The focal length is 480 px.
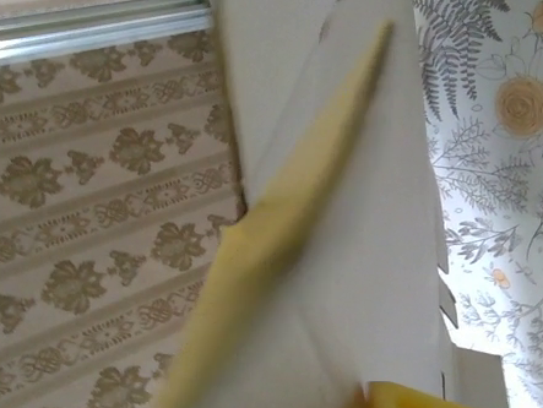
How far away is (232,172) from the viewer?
70.5cm

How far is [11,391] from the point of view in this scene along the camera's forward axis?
1.814 feet

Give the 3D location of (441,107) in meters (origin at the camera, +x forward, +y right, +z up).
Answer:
(0.367, 0.134, 0.076)

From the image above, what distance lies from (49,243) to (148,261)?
0.388 feet

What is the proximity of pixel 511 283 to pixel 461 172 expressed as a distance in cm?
9.8

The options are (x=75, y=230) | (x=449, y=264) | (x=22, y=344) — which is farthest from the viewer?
(x=75, y=230)

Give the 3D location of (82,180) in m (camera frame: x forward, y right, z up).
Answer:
(0.641, -0.241, 0.029)

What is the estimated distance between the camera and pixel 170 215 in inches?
26.08

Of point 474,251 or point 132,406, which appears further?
point 132,406

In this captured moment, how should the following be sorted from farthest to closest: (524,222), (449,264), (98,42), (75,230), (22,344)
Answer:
(98,42)
(75,230)
(22,344)
(449,264)
(524,222)

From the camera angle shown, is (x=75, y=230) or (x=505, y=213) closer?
(x=505, y=213)

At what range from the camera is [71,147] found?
64.8cm

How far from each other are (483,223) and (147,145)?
0.470m

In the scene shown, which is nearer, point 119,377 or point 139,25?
point 119,377

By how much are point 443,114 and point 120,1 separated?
19.92 inches

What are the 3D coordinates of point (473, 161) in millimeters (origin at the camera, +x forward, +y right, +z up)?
(356, 156, 33)

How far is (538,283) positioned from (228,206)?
0.441 metres

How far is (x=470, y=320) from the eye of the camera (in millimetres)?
417

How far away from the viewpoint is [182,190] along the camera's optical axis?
67.7 centimetres

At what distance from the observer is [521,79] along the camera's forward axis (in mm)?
299

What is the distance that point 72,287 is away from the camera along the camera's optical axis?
1.977 ft

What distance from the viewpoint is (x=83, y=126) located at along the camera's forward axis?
66.0 cm

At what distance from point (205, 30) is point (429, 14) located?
47.9cm
